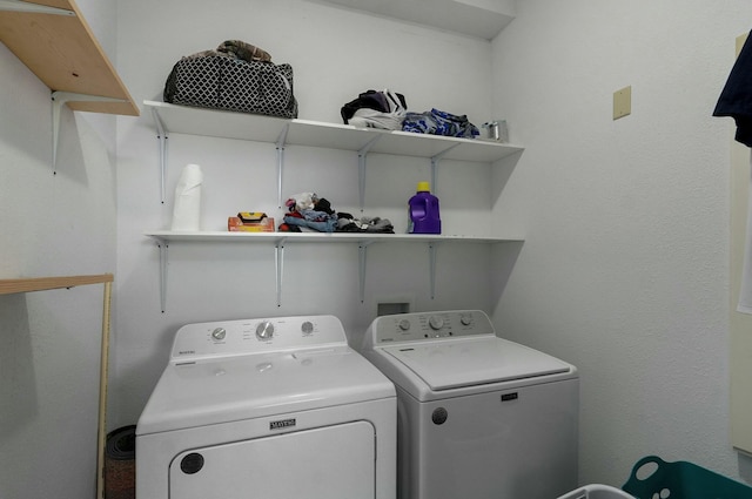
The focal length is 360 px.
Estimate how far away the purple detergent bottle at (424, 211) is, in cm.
221.1
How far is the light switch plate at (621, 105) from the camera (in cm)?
158.5
